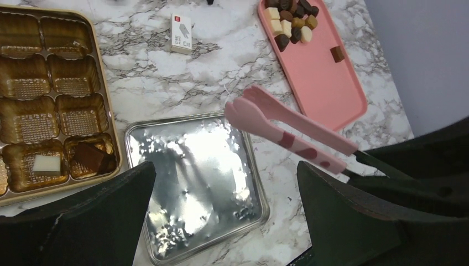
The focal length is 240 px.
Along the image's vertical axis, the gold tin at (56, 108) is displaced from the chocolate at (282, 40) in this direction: down.
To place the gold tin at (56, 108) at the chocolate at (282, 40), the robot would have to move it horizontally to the right in the image.
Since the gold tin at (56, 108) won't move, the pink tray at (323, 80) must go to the left in the image to meet it.
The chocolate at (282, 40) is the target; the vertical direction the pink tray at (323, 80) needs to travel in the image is up.
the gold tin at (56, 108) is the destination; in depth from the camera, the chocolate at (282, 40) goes closer
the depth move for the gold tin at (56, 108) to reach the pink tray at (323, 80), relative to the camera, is farther
